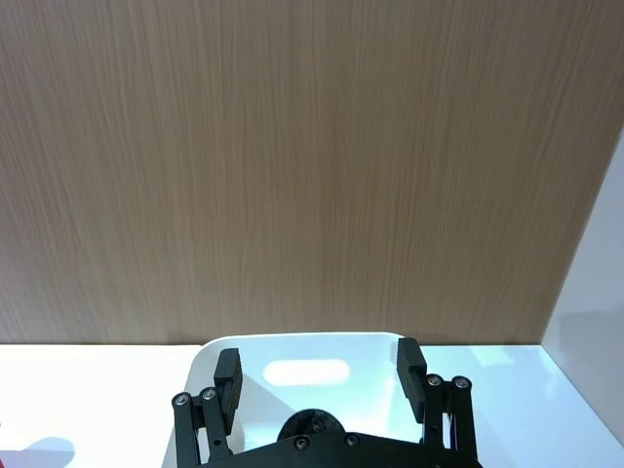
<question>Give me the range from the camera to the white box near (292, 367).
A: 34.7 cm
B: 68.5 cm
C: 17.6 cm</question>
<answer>A: 34.7 cm</answer>
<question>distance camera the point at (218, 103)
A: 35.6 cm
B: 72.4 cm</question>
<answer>A: 35.6 cm</answer>
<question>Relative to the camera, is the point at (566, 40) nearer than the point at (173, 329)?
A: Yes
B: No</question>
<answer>A: Yes</answer>
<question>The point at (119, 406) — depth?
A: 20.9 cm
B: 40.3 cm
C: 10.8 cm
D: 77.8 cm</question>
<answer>B: 40.3 cm</answer>
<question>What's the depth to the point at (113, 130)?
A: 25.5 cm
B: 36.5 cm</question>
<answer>B: 36.5 cm</answer>
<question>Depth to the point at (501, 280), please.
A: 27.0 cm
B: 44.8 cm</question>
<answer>B: 44.8 cm</answer>
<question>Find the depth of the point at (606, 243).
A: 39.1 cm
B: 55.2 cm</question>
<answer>A: 39.1 cm</answer>
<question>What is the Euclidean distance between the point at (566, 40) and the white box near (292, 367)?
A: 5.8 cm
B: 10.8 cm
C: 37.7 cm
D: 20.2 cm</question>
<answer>C: 37.7 cm</answer>
